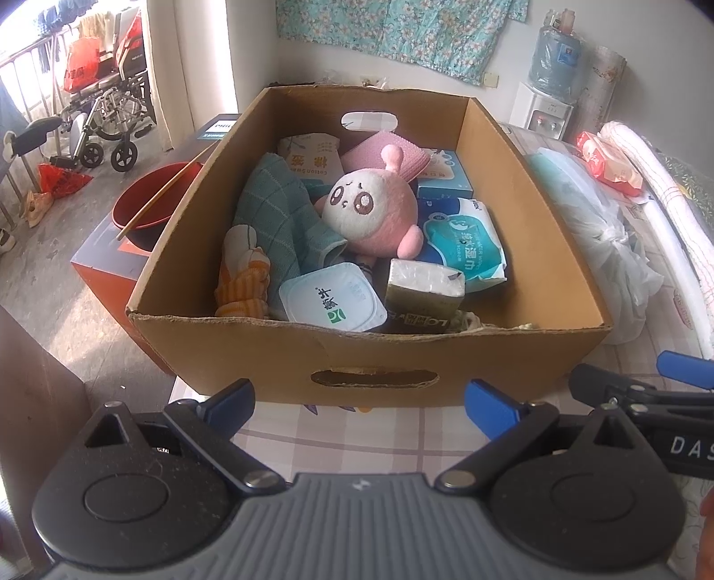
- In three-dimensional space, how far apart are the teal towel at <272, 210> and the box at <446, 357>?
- 8.2 inches
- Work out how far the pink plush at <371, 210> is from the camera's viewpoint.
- 11.3 inches
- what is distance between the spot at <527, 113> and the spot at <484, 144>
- 62.3 inches
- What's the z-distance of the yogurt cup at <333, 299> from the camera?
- 9.2 inches
